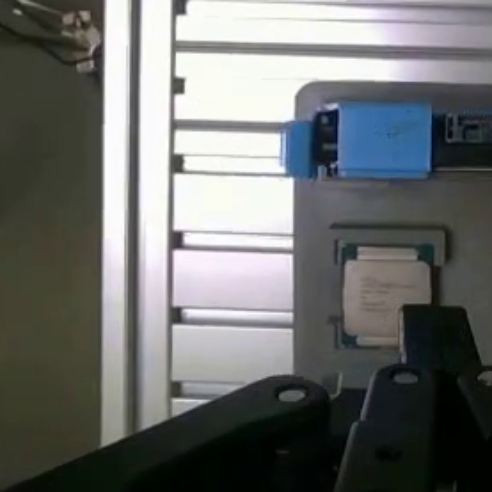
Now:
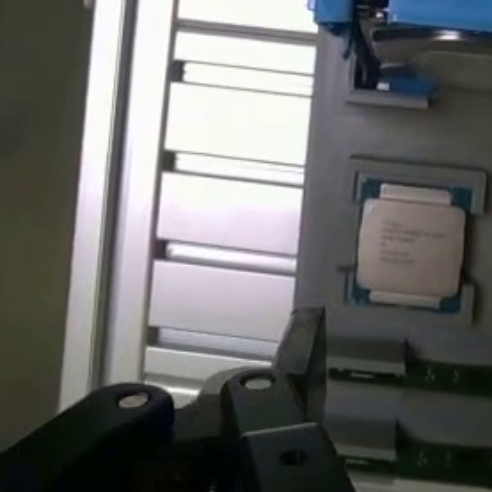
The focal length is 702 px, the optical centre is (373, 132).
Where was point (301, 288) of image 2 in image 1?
[298, 340]
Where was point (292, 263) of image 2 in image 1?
[290, 318]
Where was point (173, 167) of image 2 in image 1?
[181, 245]
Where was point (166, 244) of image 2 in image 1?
[181, 310]
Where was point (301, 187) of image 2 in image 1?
[291, 253]
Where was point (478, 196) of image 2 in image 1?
[440, 250]
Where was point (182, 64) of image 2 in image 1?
[181, 157]
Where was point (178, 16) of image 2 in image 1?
[174, 118]
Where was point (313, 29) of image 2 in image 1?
[290, 119]
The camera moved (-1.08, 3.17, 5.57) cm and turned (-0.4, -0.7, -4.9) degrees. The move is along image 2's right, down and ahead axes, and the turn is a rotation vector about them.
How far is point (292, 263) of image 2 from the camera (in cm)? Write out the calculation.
Match in image 1: (290, 318)
Lens distortion: small
Without the rotation = (290, 318) rotated by (0.4, 0.7, 4.9) degrees = (284, 305)
Parallax in y = 305 - 263 = 42 px
Pixels from centre = 305 - 132 = 173 px
Depth = (focal length * move down - pixels from centre * move ahead) / parallax = (702 * 3.17 - 173 * 5.57) / 42 = (2225.34 - 963.61) / 42 = 1261.73 / 42 = 30.0 cm
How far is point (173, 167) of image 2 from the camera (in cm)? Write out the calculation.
Match in image 1: (181, 245)
Lens distortion: small
Without the rotation = (181, 245) rotated by (0.4, 0.7, 4.9) degrees = (182, 223)
Parallax in y = 223 - 167 = 56 px
Pixels from centre = 223 - 132 = 91 px
Depth = (focal length * move down - pixels from centre * move ahead) / parallax = (702 * 3.17 - 91 * 5.57) / 56 = (2225.34 - 506.87) / 56 = 1718.47 / 56 = 30.7 cm
